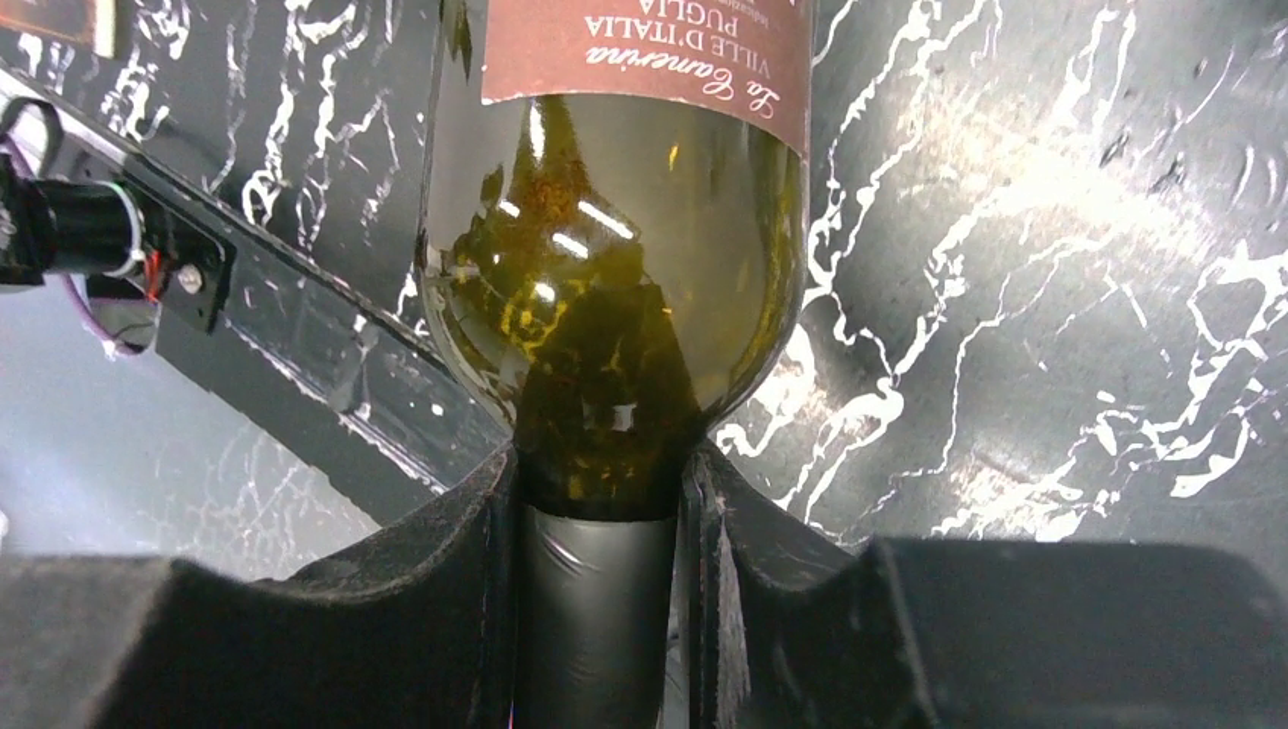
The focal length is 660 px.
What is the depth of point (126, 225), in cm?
44.9
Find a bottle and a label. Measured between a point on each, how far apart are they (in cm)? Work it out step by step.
Bottle: at (609, 254), depth ≈ 9.8 cm
Label: at (713, 53), depth ≈ 9.9 cm
Offset in the image plane ≈ 3.4 cm
Depth offset = 9.9 - 9.8 = 0.1 cm
Straight-line distance = √(offset in the image plane² + depth offset²) = √(3.4² + 0.1²) = 3.4 cm
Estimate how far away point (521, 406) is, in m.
0.109
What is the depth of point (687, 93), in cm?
9.7
